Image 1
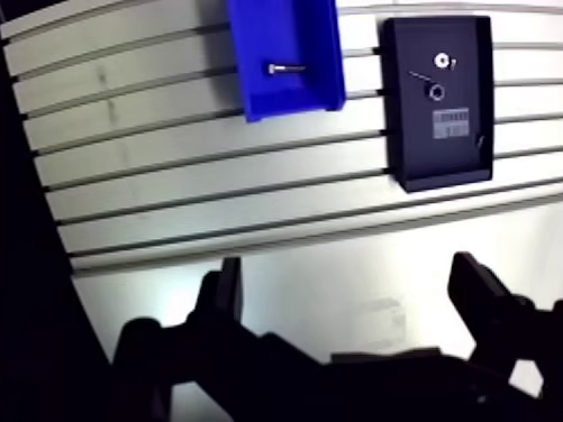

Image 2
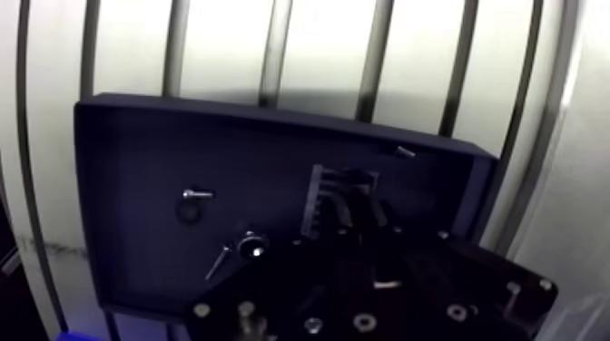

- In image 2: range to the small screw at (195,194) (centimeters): 17.7
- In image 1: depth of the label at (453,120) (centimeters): 49.8
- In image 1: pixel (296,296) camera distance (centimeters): 58.0
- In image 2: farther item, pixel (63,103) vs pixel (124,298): pixel (124,298)
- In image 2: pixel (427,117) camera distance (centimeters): 17.7
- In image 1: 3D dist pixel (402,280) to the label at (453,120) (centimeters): 23.0
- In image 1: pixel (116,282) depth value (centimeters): 54.8
